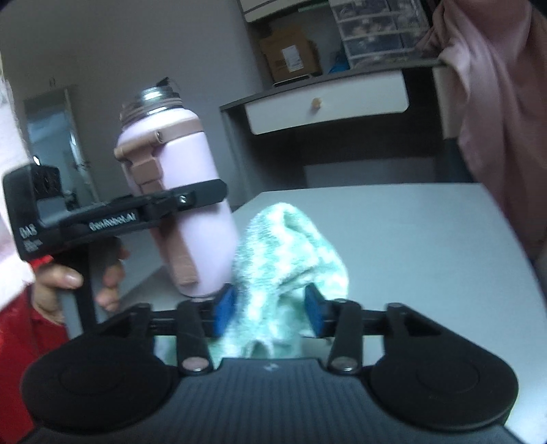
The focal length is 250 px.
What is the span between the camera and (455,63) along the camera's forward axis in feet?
1.330

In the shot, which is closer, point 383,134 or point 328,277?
point 328,277

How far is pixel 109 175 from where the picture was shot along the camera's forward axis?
8.562 feet

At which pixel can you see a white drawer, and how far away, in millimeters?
[325,102], 701 millimeters

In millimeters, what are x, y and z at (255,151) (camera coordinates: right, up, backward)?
(-60, 332, -1054)

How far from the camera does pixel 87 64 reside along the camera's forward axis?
1912 millimetres

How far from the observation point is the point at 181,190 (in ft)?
0.577

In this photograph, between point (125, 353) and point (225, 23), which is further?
point (225, 23)

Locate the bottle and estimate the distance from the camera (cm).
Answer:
(185,157), 18.2 cm

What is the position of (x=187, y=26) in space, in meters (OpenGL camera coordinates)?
(-0.580, 1.436, -1.302)

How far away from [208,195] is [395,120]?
1.193 meters

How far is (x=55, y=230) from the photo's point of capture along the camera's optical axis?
134mm

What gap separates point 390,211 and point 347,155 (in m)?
1.088

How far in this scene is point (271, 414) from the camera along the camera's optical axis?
1.56 inches

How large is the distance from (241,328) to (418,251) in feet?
0.580

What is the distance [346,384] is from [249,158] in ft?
3.387

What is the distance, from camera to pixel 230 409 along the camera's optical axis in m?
0.041

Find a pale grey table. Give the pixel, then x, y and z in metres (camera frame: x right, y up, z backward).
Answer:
(427, 246), at (0.148, -0.016, -0.204)

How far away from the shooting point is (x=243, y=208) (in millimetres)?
462

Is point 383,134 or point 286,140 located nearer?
point 383,134
